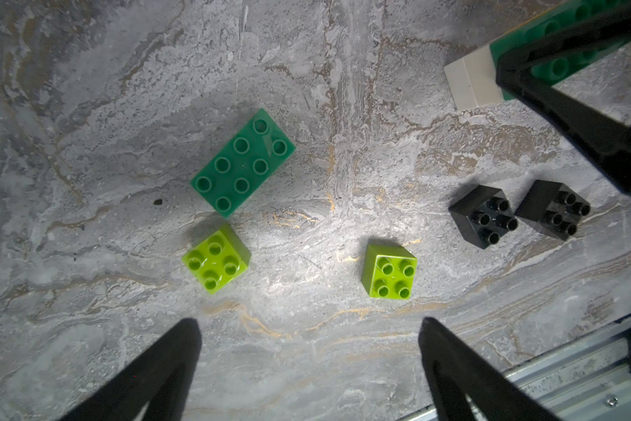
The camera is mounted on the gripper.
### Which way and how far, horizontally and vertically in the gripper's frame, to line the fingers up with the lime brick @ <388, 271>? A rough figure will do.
6 cm right and 3 cm down

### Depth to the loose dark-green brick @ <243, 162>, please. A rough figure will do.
~15 cm

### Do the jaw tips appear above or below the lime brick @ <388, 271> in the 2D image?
below

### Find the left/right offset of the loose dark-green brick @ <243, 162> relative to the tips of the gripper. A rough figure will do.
4 cm left

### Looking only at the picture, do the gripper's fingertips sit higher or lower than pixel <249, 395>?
higher

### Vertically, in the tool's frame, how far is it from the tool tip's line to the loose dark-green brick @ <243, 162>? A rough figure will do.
4 cm up

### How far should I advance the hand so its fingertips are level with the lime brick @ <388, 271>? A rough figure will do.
~7 cm

